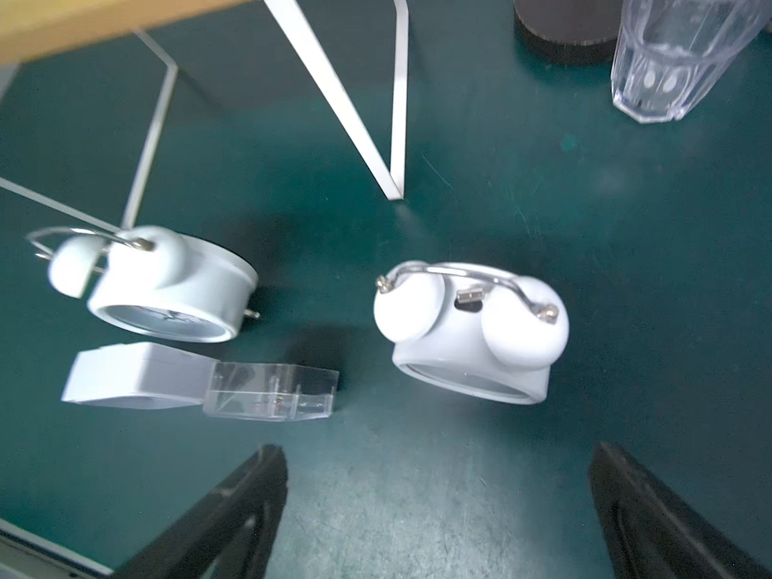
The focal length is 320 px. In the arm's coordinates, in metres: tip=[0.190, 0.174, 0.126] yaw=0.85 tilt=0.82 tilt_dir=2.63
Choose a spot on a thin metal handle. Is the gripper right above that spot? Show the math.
Thin metal handle: at (546, 310)
Spot straight below the gripper: (477, 437)
Gap right in the picture ≈ 0.037 m
Gap up in the picture ≈ 0.053 m
Picture right, in the arm's axes = (cos(yaw), sin(yaw)) = (cos(0.85), sin(0.85)) = (0.660, 0.751)
Picture up, in the arm's axes = (-sin(yaw), cos(yaw)) = (-0.751, 0.660)
Move = gap right × picture right + gap up × picture up = 0.037 × (0.660, 0.751) + 0.053 × (-0.751, 0.660) = (-0.015, 0.063) m
Goal = tip + move = (0.190, 0.174) + (-0.015, 0.063) = (0.175, 0.237) m
Distance to move = √((-0.015)² + 0.063²) = 0.065 m
Lined up (within 0.02 m)? 0.065 ≥ 0.02, so no
